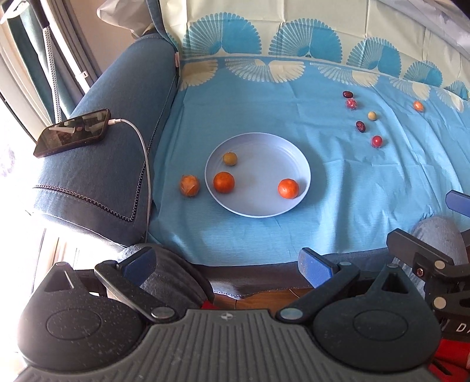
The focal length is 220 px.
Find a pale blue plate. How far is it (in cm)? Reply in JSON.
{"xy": [258, 206], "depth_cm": 38.0}
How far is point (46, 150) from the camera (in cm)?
27.5
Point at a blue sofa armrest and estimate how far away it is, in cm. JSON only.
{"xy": [129, 93], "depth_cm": 39.3}
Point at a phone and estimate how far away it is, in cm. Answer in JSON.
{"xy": [72, 132], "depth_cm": 29.5}
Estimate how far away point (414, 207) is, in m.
0.34
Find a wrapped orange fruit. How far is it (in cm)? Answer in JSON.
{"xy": [189, 185], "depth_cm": 38.4}
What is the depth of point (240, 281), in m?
0.38
